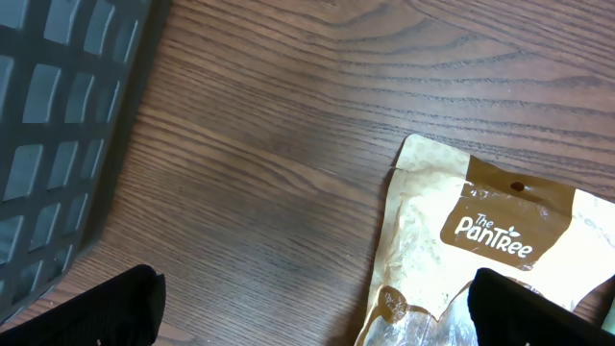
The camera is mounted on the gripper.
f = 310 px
Query: The tan snack bag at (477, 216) is how far from the camera?
Result: Measured from the camera, the tan snack bag is 8.1 in away.
Query: The grey basket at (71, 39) is how far from the camera?
Result: Measured from the camera, the grey basket is 5.6 in away.
Query: The grey basket sideways from the fingers: how far?
Result: To line the gripper up with the grey basket, it needs to move 4.3 in left.
Query: From the jaws, how far left or right is the tan snack bag?
Result: The side-to-side move that centers the gripper on the tan snack bag is 4.4 in right.
Query: In the wrist camera image, does the gripper need to move up or down to point straight at the grey basket?
Result: In the wrist camera image, pointing straight at the grey basket requires the gripper to move up.
